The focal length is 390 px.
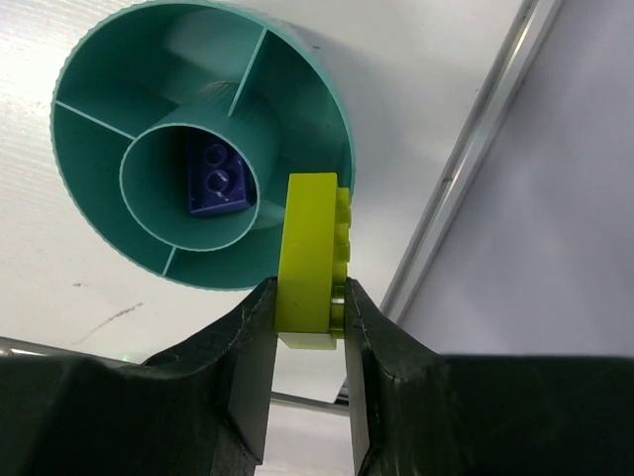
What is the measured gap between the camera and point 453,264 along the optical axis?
332 millimetres

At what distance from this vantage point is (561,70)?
0.790ft

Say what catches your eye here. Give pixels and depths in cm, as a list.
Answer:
- metal rail (475,149): 29.5 cm
- lime green brick (309,260): 14.1 cm
- purple brick (216,180): 21.0 cm

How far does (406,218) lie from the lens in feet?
1.02

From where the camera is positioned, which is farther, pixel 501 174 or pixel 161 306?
pixel 161 306

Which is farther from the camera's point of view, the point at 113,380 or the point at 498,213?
the point at 498,213

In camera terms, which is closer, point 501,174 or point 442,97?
point 442,97

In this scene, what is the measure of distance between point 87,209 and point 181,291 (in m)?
0.16

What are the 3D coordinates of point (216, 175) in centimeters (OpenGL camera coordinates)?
(-5.8, 3.3, -20.8)

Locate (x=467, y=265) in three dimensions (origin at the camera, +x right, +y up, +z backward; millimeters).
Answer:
(113, -23, -309)

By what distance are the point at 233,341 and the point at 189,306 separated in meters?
0.30

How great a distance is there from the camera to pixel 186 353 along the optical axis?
0.08 m

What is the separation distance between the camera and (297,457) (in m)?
0.47

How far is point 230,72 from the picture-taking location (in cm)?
23.4

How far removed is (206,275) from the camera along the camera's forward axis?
9.19 inches

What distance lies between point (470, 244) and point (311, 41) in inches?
7.56

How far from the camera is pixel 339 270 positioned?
0.14 metres

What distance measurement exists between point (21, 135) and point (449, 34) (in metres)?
0.31
